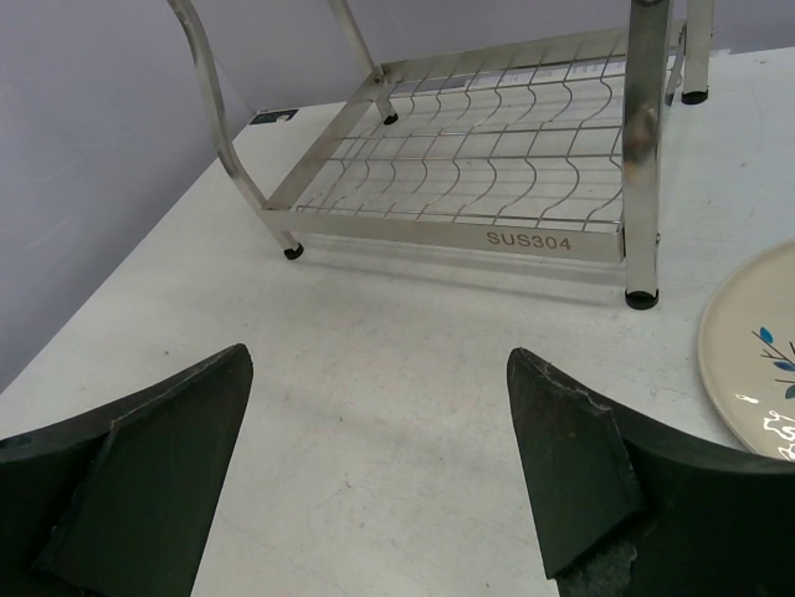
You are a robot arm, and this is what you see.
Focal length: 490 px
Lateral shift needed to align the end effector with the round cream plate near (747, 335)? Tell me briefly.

Approximately 23.5 cm right.

